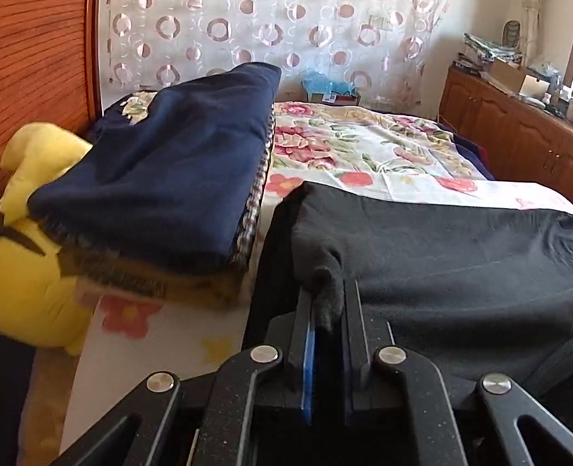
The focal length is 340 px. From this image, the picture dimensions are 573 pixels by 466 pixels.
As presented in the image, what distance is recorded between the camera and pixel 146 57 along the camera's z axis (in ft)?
5.887

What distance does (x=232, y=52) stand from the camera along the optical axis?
1824mm

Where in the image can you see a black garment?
[501,266]

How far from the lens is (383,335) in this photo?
0.088 m

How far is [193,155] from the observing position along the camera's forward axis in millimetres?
252

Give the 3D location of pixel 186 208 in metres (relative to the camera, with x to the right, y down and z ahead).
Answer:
(-0.066, -0.015, 0.216)

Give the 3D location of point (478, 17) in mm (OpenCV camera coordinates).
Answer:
(1292, -1487, 1703)

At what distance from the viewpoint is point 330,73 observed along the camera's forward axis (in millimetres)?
1952

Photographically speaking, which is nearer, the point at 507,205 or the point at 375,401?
the point at 375,401

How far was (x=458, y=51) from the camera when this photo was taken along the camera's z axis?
187.3 cm

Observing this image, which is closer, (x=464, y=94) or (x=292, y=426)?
(x=292, y=426)

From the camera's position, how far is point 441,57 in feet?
6.258

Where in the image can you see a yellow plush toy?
(26,270)

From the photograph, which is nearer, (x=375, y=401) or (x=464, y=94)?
(x=375, y=401)

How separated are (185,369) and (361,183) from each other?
1.032 ft

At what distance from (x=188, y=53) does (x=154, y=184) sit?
6.483 ft

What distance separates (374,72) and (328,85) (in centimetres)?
34.9

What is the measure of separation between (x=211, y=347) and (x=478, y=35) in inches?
99.91

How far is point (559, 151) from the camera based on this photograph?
1.154 m
